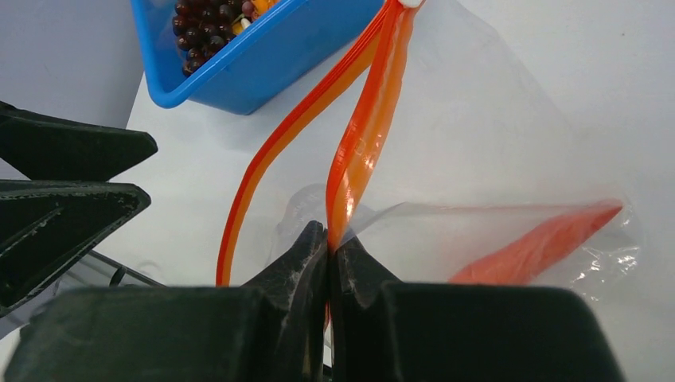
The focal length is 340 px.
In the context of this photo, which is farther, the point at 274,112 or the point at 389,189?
the point at 274,112

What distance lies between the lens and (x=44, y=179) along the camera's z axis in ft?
0.721

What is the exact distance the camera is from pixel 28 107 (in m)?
0.536

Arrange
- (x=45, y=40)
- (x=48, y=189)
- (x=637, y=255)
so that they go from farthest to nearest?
(x=45, y=40)
(x=637, y=255)
(x=48, y=189)

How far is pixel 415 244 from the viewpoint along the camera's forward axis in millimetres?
355

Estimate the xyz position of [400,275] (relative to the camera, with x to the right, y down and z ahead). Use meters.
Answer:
(0.068, 0.089, 0.354)

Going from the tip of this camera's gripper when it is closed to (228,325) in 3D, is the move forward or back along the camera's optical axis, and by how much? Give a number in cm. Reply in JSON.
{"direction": "back", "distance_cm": 11.4}

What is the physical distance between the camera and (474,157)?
346 mm

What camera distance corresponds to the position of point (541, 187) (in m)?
0.313

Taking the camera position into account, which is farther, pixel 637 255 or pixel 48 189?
pixel 637 255

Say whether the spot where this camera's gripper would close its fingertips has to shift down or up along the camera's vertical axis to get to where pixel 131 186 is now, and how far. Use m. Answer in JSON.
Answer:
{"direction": "up", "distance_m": 0.020}

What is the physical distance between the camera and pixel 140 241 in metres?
0.551

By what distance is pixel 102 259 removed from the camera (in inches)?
22.97

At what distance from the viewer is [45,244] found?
170mm

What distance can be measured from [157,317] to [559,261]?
0.341m

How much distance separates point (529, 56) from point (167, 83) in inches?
15.78

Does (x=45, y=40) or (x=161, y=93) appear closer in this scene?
(x=161, y=93)

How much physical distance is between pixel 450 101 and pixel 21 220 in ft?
1.180

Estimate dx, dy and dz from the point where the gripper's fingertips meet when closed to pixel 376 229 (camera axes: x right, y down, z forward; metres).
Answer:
(0.047, 0.025, 0.224)

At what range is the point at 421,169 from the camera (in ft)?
1.204

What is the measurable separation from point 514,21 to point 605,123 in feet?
0.451

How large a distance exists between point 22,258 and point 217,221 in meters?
0.315

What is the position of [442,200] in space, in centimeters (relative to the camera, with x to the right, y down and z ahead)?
(11.0, 1.2, 35.1)

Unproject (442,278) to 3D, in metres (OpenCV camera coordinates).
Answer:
(0.106, 0.087, 0.337)

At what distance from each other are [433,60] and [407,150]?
0.108m

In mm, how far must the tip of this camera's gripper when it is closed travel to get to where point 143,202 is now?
109

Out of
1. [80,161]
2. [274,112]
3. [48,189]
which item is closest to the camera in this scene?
[48,189]
